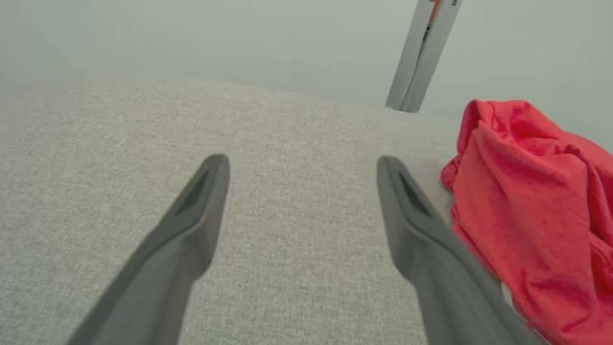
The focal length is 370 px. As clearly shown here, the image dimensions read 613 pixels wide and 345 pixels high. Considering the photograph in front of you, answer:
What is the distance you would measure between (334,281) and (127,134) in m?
0.223

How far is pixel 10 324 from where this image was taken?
184 millimetres

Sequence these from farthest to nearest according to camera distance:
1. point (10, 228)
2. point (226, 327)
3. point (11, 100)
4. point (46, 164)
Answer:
1. point (11, 100)
2. point (46, 164)
3. point (10, 228)
4. point (226, 327)

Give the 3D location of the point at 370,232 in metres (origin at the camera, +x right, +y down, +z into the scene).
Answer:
(0.047, 0.043, 0.275)

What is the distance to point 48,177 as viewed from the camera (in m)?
0.266

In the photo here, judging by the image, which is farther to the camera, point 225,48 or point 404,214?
point 225,48

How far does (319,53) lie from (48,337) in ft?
2.152

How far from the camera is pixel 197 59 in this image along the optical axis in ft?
2.447

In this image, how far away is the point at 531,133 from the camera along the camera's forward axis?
0.915 feet

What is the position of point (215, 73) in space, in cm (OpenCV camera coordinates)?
(-19.4, -21.1, 76.2)

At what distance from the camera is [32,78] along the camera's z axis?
0.781 metres

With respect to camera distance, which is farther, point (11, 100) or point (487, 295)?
point (11, 100)

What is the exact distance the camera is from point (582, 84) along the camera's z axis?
752 mm

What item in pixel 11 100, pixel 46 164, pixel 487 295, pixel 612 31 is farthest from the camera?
pixel 612 31

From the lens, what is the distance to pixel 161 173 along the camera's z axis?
0.287 m

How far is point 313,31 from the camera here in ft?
2.314

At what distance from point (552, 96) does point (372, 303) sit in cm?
75.3

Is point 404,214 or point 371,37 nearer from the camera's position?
point 404,214

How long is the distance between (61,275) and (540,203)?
0.287 m

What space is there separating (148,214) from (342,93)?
593mm

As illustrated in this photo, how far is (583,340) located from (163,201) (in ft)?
0.879

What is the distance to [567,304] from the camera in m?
0.216

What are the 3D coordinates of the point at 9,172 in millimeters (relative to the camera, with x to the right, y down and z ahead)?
(-225, 0, 265)
